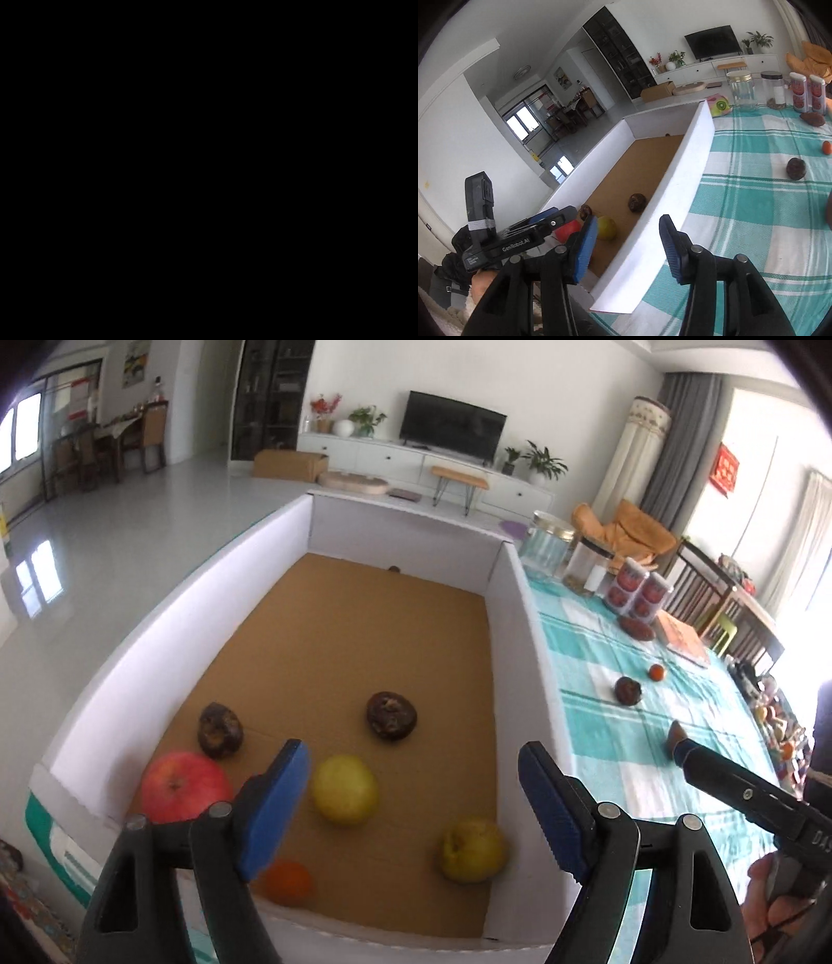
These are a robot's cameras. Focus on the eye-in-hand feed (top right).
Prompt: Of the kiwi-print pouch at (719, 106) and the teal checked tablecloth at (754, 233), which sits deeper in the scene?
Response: the kiwi-print pouch

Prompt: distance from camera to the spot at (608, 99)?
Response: approx. 4.15 metres

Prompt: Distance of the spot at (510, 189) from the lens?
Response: approx. 1.51 metres

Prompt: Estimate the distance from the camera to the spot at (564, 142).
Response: approx. 4.20 metres

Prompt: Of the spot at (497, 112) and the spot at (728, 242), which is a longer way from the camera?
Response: the spot at (497, 112)

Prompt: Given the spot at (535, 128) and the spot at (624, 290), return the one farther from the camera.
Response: the spot at (535, 128)

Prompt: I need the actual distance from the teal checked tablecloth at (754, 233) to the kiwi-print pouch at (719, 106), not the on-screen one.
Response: approx. 0.40 metres

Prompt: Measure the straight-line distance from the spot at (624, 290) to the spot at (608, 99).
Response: approx. 4.68 metres

